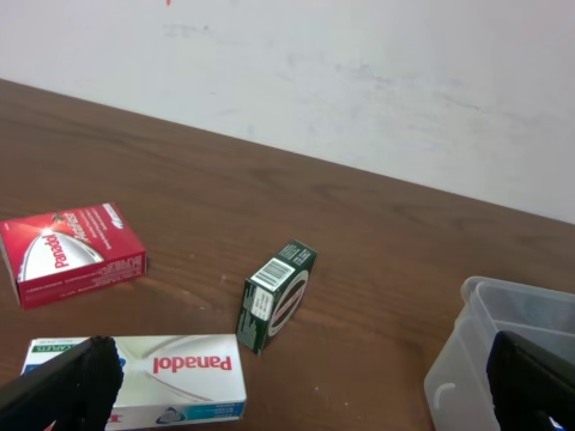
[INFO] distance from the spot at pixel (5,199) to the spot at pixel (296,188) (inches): 12.4
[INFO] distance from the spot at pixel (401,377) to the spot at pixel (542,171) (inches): 18.6
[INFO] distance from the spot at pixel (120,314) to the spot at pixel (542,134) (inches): 23.9
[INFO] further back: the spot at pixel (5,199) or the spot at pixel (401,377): spot at pixel (5,199)
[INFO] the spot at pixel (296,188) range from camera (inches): 20.4
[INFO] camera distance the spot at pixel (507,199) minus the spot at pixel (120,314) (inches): 13.3
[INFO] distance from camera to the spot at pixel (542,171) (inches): 23.5
